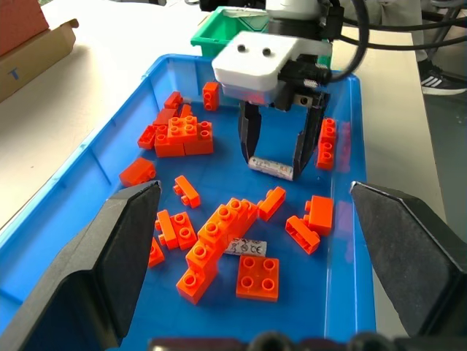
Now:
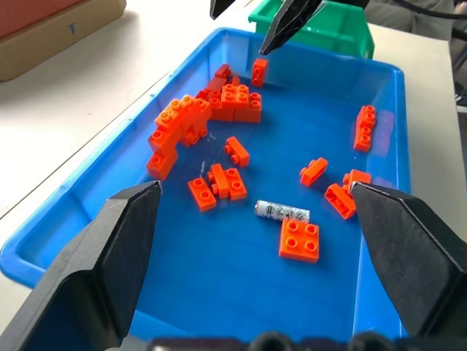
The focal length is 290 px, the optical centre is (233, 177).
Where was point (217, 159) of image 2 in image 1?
[165, 204]
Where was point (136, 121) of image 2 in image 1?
[62, 180]
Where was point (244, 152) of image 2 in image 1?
[194, 192]
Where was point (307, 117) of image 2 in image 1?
[265, 139]
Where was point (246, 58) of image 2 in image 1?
[197, 82]
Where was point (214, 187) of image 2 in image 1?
[160, 238]
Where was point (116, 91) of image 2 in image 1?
[62, 137]
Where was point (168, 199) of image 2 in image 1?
hidden
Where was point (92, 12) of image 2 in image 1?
[35, 54]
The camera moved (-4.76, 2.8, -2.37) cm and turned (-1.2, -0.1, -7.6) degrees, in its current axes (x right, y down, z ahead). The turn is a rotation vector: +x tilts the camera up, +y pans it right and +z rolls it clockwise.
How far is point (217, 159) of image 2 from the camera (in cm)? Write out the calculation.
In image 1: (165, 204)
Lens distortion: small
Without the rotation = (165, 204) rotated by (1.2, 0.1, 7.6) degrees = (163, 189)
Parallax in x = 163 - 217 = -54 px
Pixels from centre = 163 - 233 = -70 px
Depth = (focal length * move right - pixels from centre * move ahead) / parallax = (290 * (-4.76) - (-70) * (-2.37)) / (-54) = (-1380.4 - 165.9) / (-54) = -1546.3 / (-54) = 28.6 cm
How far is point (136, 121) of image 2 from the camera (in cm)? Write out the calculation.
In image 1: (62, 180)
Lens distortion: small
Without the rotation = (62, 180) rotated by (1.2, 0.1, 7.6) degrees = (64, 151)
Parallax in x = 64 - 136 = -72 px
Pixels from centre = 64 - 233 = -169 px
Depth = (focal length * move right - pixels from centre * move ahead) / parallax = (290 * (-4.76) - (-169) * (-2.37)) / (-72) = (-1380.4 - 400.53) / (-72) = -1780.93 / (-72) = 24.7 cm
